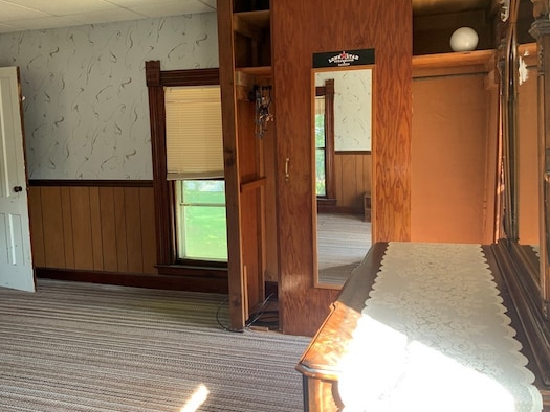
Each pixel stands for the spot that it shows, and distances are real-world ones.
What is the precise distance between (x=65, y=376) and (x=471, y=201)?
2.96 m

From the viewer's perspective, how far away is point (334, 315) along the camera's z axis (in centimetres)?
146

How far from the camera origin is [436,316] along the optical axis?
1.43 metres

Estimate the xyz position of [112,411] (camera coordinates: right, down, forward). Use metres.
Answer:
(-0.86, 1.09, 2.67)

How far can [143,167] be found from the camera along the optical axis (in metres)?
4.68

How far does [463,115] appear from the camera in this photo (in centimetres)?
360

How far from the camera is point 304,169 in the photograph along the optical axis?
11.2 feet

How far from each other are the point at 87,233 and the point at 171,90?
1.67 metres

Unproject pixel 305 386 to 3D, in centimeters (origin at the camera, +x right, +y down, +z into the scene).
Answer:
(7, 43, 122)

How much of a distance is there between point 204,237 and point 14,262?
1891 millimetres

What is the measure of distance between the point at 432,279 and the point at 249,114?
93.5 inches

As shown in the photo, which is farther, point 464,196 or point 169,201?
point 169,201

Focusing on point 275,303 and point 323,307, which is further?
point 275,303

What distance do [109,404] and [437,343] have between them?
2.10 meters

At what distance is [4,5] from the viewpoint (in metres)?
3.85

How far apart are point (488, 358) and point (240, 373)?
2.08 m

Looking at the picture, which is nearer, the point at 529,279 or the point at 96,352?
the point at 529,279

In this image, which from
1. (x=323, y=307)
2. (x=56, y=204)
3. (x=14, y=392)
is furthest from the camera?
(x=56, y=204)

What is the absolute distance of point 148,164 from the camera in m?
4.66

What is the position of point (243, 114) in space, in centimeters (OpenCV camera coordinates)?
(-23, -67, 367)

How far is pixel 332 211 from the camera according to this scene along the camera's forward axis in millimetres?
3407

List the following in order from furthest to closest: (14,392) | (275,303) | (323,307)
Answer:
(275,303) > (323,307) > (14,392)

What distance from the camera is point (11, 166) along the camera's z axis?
472cm
